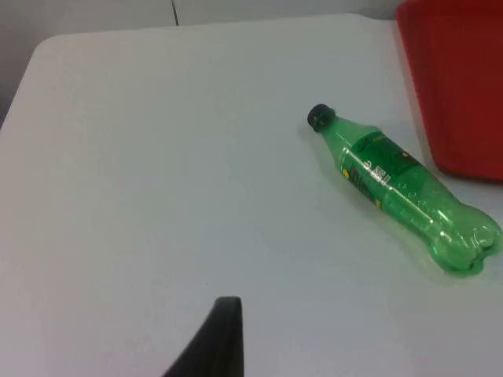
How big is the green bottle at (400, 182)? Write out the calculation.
True span ~ 23.8 cm
Opposite edges: (317, 106), (483, 258)
Span in pixels = sqrt((483 - 317)**2 + (258 - 106)**2) = 225 px
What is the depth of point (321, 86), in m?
0.63
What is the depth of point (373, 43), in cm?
68.1
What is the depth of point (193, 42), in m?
0.70
